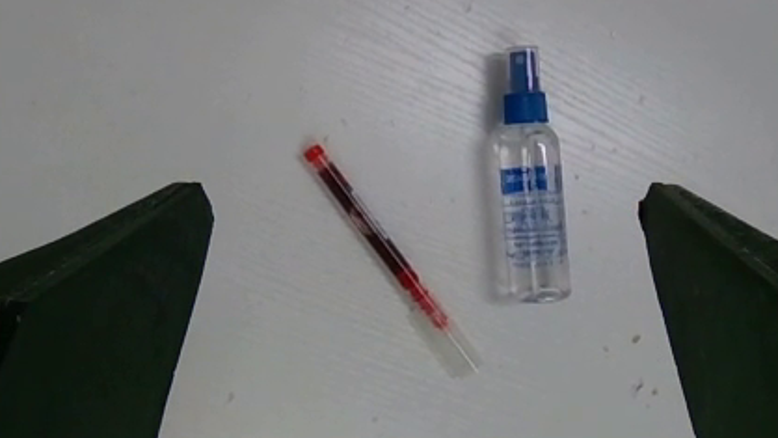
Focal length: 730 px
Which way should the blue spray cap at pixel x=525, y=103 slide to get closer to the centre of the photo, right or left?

left

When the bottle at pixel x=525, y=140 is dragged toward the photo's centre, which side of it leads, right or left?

left

